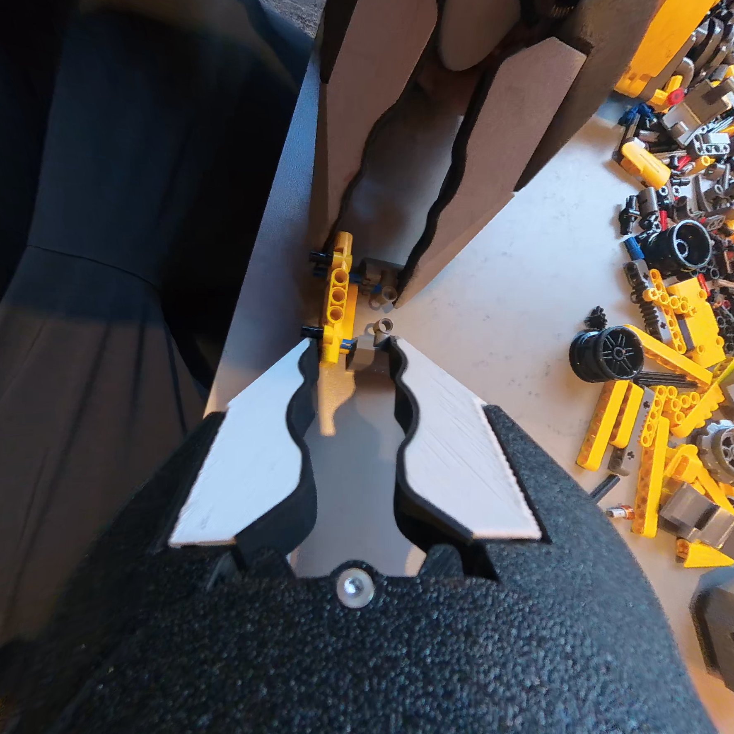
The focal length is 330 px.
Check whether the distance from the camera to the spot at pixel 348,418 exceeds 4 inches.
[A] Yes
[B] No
[A]
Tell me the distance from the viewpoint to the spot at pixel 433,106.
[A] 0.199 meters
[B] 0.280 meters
[A]
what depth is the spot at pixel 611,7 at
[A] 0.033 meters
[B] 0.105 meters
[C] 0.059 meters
[B]
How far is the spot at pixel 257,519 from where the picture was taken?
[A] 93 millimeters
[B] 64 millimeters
[B]
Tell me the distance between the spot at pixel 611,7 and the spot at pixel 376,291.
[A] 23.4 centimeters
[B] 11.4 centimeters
[B]
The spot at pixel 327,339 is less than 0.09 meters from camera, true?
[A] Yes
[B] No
[B]
